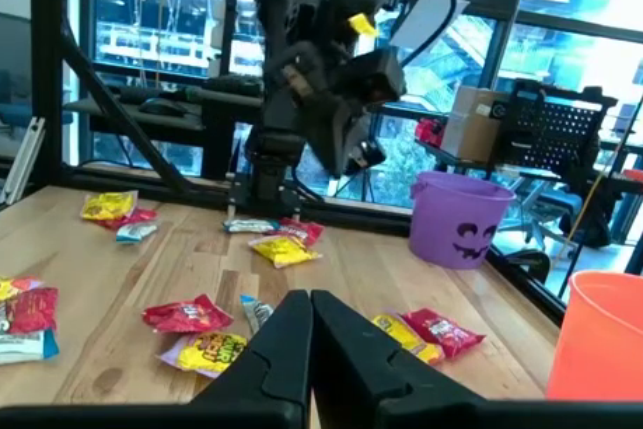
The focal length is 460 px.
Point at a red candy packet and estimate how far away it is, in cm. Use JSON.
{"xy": [195, 316], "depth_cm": 40.4}
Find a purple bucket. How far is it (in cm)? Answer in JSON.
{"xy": [462, 203], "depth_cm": 62.4}
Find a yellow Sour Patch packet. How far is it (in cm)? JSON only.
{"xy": [111, 205], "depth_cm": 65.5}
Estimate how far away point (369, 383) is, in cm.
6.4
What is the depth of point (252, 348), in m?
0.075
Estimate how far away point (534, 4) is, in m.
3.414
